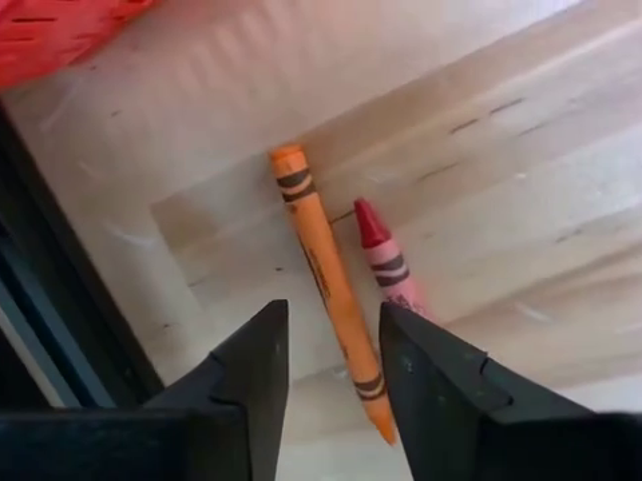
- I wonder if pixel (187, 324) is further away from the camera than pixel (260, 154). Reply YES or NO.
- YES
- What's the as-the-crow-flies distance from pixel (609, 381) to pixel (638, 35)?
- 8.6 centimetres
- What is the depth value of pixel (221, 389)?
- 6.1 centimetres
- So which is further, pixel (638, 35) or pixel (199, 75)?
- Pixel (199, 75)
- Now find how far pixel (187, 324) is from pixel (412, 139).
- 9.2 centimetres
